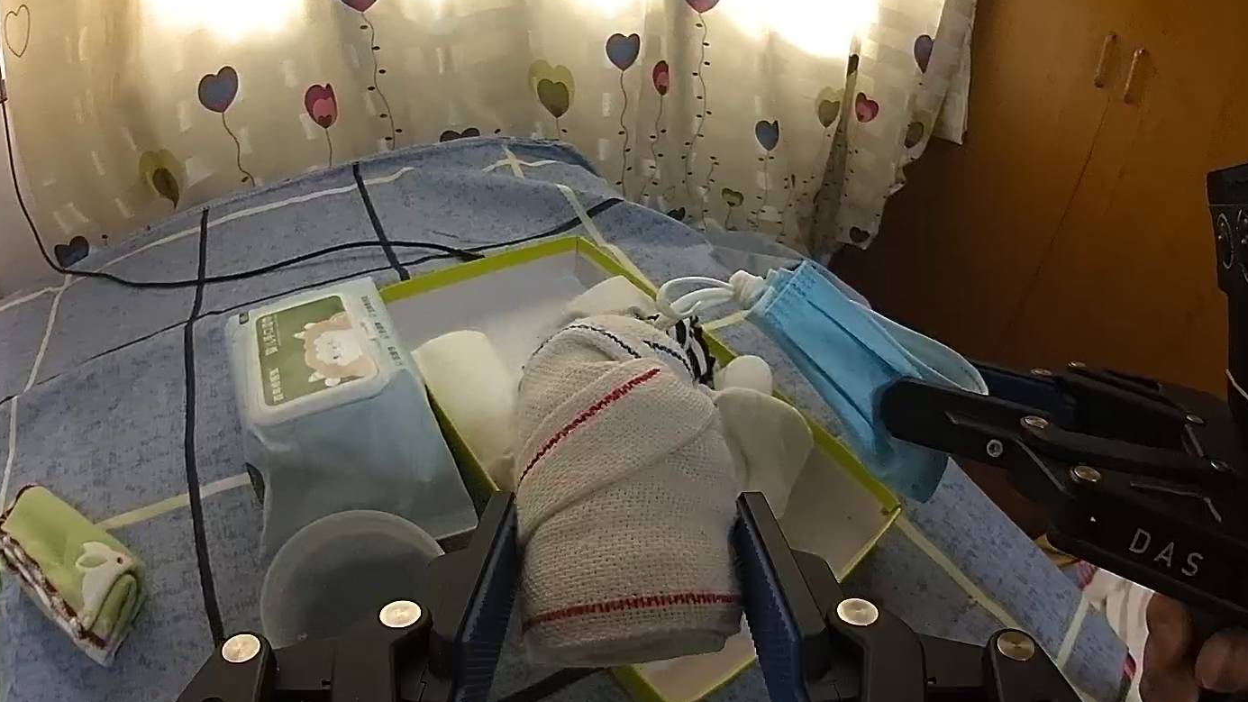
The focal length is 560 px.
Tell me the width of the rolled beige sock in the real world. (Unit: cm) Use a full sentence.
The width of the rolled beige sock is 4.5 cm.

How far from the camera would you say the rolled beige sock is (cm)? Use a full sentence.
Looking through the camera, the rolled beige sock is about 9.6 cm away.

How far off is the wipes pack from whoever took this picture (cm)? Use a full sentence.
The wipes pack appears at a camera distance of 20.3 cm.

